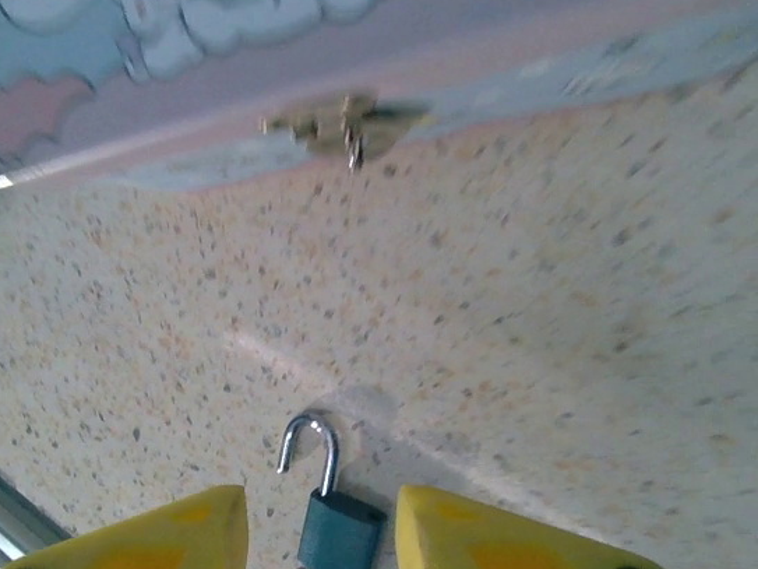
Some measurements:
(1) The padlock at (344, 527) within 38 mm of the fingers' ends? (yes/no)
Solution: no
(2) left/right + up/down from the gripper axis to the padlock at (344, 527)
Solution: right by 8 mm and down by 61 mm
